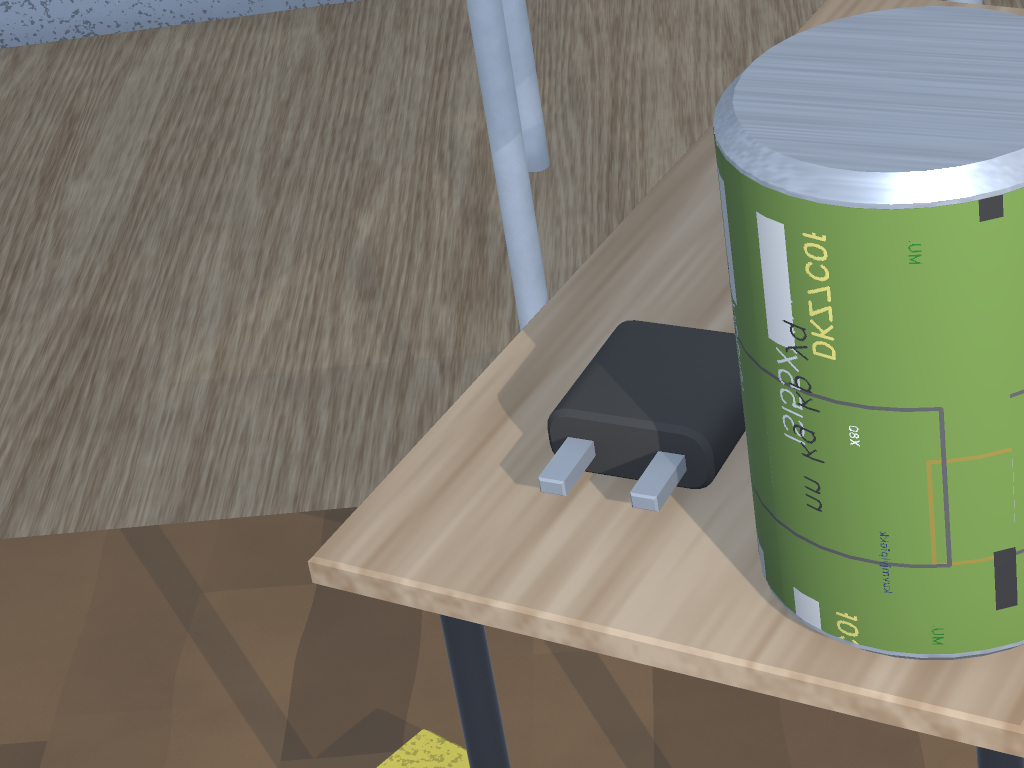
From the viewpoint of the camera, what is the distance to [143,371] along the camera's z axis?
7.388 feet

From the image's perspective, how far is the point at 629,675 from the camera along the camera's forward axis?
0.861 metres

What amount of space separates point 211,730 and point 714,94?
1.765m

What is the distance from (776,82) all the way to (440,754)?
38.0 centimetres

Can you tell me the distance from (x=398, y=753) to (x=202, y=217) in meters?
1.737

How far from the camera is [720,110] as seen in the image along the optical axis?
461 mm

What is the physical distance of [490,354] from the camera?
2193mm

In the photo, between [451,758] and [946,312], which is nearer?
[946,312]

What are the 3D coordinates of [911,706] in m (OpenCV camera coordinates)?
(0.077, 0.062, 0.477)

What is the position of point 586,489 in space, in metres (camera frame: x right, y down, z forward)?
(0.017, 0.024, 0.551)

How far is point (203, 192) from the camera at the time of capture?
8.300 feet

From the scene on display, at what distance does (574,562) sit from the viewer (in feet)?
1.736

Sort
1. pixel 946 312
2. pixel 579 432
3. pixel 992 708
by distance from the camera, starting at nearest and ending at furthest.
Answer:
pixel 946 312
pixel 992 708
pixel 579 432

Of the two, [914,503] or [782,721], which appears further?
[782,721]

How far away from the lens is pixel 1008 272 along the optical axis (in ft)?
1.425

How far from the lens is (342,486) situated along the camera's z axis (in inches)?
80.84

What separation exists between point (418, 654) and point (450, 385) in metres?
1.277
